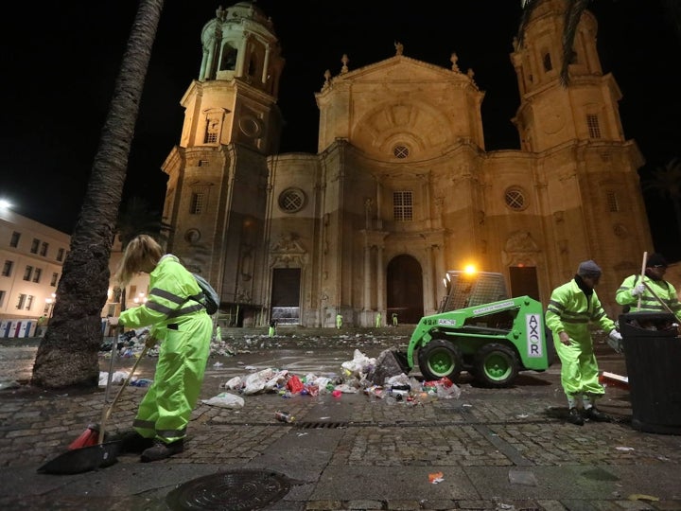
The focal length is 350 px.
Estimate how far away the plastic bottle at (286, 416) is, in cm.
429.3
